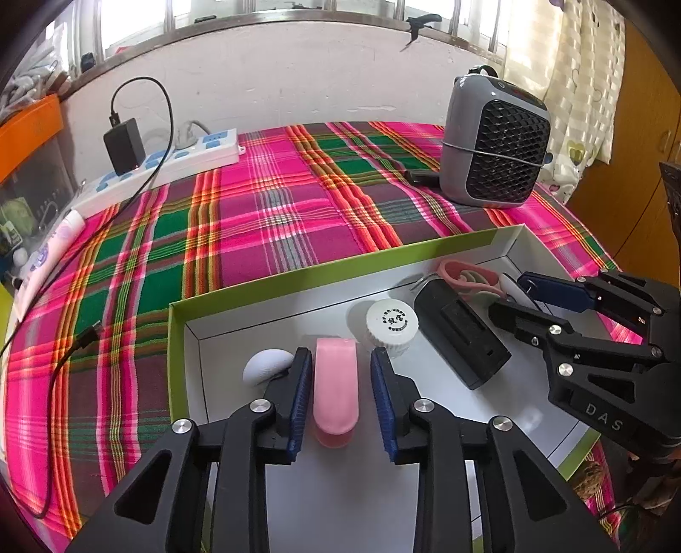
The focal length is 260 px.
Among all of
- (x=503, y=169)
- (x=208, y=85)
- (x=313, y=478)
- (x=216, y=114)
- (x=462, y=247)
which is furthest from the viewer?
(x=216, y=114)

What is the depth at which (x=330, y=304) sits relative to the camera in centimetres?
14.4

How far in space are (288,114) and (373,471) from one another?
0.505m

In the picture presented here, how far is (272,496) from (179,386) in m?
0.063

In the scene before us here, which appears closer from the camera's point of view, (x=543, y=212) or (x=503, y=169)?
(x=503, y=169)

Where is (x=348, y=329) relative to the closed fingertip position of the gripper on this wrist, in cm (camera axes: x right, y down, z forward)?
(0.5, -1.3, 0.9)

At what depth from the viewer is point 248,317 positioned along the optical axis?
0.130 m

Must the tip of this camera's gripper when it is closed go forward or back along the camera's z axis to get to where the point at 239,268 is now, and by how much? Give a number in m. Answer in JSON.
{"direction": "forward", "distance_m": 0.033}

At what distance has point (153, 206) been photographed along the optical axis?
0.702 feet

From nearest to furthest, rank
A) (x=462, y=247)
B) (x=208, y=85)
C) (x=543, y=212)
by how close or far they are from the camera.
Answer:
1. (x=462, y=247)
2. (x=543, y=212)
3. (x=208, y=85)

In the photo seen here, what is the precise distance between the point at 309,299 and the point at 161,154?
299 mm

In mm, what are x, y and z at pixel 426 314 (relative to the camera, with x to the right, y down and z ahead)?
(45, 13, 132)

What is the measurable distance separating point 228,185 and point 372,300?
190 mm

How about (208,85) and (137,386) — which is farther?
(208,85)

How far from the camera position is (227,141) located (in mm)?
254

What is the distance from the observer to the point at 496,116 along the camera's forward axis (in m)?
0.148

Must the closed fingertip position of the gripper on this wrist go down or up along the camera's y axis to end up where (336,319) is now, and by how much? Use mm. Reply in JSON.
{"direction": "up", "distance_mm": 18}

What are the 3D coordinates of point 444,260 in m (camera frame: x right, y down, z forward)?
(0.064, -0.017, 0.152)

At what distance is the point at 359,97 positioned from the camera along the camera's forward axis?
0.402 metres

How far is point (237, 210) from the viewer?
0.670 ft

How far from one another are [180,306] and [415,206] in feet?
0.644

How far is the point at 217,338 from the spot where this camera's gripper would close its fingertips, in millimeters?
68

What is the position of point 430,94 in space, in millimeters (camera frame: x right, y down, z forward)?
(194, -419, 425)

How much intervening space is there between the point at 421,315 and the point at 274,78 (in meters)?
0.448

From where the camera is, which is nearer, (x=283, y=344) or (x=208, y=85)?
(x=283, y=344)

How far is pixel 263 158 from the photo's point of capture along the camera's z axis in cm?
27.4

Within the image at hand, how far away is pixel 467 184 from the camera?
0.198m
